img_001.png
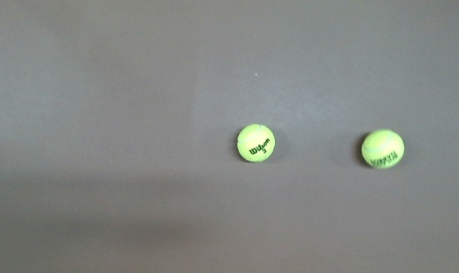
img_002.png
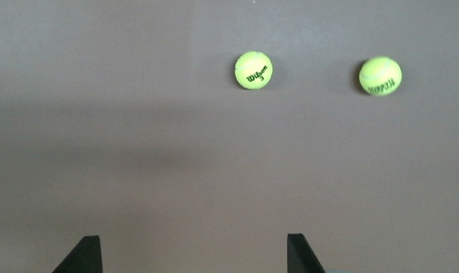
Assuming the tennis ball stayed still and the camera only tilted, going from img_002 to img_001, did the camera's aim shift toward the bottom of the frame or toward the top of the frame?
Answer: toward the top of the frame
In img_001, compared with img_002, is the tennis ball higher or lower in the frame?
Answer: lower
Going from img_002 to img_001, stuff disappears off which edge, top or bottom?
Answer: bottom
